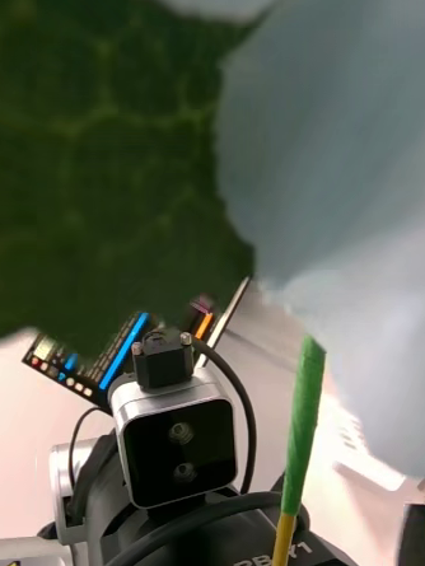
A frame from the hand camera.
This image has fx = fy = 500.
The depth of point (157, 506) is 0.22 m.
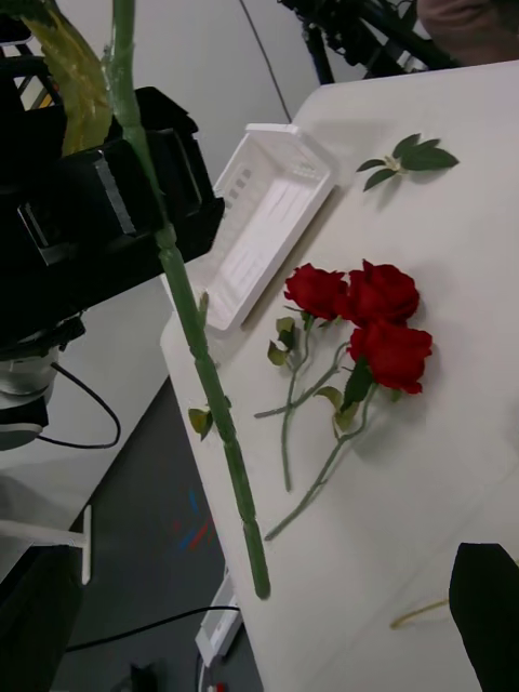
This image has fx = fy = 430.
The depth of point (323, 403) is 0.54 m.
